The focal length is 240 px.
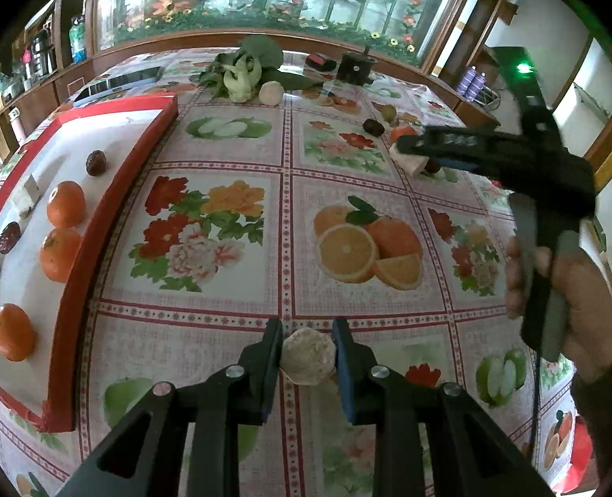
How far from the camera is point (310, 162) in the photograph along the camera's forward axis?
0.20 m

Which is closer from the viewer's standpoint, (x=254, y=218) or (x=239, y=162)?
(x=254, y=218)

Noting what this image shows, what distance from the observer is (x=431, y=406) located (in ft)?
0.19

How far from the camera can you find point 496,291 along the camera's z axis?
17.7 centimetres

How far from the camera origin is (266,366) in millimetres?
77

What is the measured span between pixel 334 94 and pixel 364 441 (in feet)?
1.32

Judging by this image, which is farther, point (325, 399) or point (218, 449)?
point (325, 399)

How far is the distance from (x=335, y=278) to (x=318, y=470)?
114mm

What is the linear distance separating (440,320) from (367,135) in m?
0.22

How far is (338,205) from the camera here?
0.598 feet

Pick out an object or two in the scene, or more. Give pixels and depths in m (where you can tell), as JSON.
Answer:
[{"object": "flowered tablecloth", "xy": [286, 227], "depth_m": 0.160}, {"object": "pale round vegetable", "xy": [271, 93], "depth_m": 0.237}, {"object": "tablet", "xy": [119, 82]}, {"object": "pale cut fruit chunk", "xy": [308, 360], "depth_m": 0.092}, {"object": "red-rimmed white tray", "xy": [123, 187], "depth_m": 0.130}]

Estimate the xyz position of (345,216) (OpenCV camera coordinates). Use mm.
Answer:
(29, -24, 178)

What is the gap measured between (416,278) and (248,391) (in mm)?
140

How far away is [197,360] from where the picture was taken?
0.10m

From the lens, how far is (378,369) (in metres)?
0.07

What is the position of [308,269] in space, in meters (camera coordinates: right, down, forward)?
(0.002, 0.013, 0.148)

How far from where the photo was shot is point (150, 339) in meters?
0.10

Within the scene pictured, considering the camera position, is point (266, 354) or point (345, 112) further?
point (345, 112)
